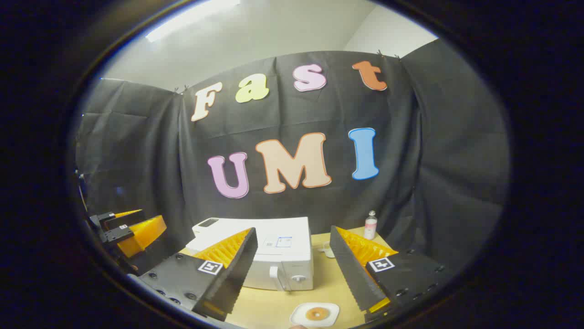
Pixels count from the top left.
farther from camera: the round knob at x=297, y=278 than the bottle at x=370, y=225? No.
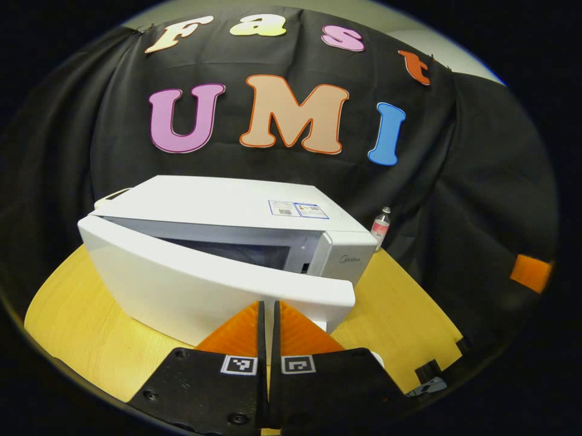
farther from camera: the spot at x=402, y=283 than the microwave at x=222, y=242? Yes.
